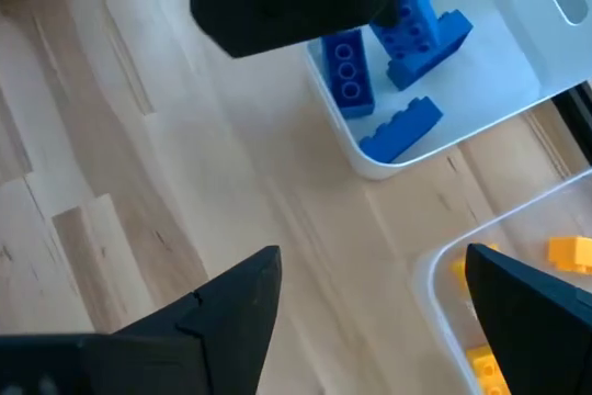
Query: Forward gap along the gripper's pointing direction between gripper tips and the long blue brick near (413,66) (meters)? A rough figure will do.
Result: That'd be 0.19 meters.
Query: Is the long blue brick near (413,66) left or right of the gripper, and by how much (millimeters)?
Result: That's 44 millimeters right.
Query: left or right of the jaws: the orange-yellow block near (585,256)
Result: Right.
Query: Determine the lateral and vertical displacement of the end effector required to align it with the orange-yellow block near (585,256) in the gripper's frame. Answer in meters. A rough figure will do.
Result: The gripper should go 0.16 meters right and 0.07 meters down.
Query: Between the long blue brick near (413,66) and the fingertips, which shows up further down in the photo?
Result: In the photo, the fingertips appear further down.
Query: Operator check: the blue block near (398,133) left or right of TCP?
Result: Going by the photo, right.
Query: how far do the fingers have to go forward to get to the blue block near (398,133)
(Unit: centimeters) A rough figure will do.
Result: Around 16 centimeters forward.
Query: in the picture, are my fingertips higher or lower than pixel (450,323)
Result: In the picture, the fingertips appear higher than pixel (450,323).
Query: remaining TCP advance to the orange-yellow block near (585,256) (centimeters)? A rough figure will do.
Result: About 12 centimeters, forward only.
